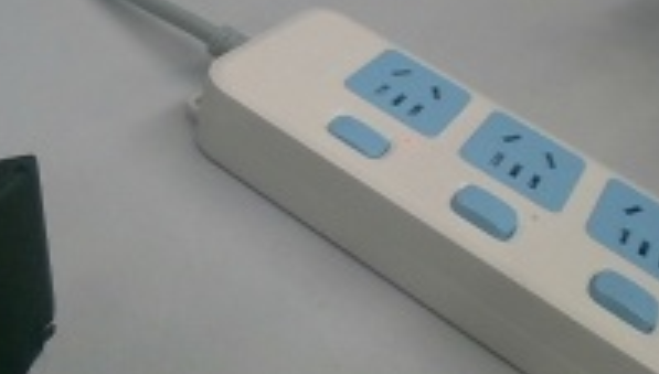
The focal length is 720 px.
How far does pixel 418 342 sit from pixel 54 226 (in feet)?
0.333

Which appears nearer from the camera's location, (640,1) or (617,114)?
(617,114)

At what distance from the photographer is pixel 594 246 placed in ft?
0.648

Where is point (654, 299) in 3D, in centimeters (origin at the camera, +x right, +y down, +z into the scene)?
(8.3, 2.9, 18.6)

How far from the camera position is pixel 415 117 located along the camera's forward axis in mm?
219

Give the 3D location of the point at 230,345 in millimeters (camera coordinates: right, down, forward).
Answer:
(-24, 39, 179)

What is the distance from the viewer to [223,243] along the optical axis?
20.1cm

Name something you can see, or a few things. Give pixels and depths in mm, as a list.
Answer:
- strip (475, 210): 192 mm

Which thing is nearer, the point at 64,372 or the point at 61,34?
the point at 64,372

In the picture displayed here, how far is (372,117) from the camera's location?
21.4 cm

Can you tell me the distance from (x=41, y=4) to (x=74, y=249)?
4.59 inches

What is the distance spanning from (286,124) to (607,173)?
102 millimetres

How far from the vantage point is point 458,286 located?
7.58 inches

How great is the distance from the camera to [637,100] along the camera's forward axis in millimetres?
323

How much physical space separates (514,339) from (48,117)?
0.151m

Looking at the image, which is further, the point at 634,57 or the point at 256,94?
the point at 634,57

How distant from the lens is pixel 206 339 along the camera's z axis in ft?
0.587

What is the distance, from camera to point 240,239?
0.204 metres
